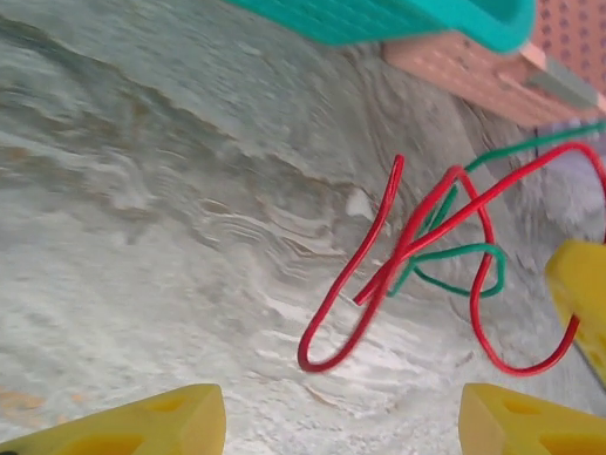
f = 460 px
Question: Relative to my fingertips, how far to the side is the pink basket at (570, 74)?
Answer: Right by 5.7 in

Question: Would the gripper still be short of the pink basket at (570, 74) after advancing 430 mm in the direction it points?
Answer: No

